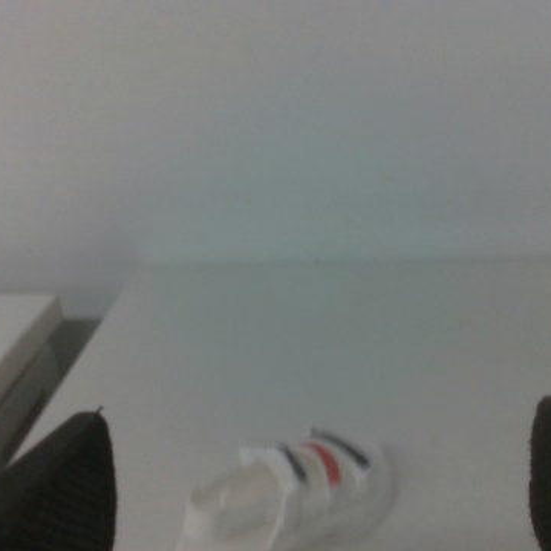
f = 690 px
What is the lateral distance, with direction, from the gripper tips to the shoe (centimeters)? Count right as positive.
-0.7

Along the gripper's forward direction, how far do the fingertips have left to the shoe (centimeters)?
17.5

